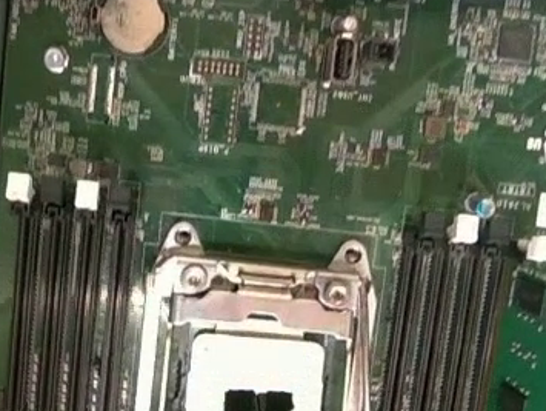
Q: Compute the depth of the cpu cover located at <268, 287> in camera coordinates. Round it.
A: about 20 cm
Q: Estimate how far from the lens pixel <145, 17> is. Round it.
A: about 18 cm
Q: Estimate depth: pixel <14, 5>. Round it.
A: about 18 cm
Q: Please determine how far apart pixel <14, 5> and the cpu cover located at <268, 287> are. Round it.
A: about 12 cm
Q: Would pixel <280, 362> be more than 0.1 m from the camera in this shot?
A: yes
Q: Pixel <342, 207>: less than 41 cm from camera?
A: yes
